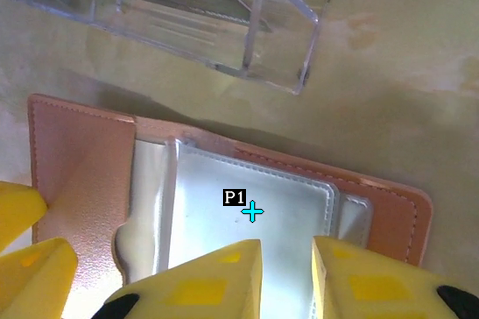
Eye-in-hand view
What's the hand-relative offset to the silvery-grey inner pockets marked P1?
1.0 cm to the left, then 0.3 cm up, then 1.4 cm forward
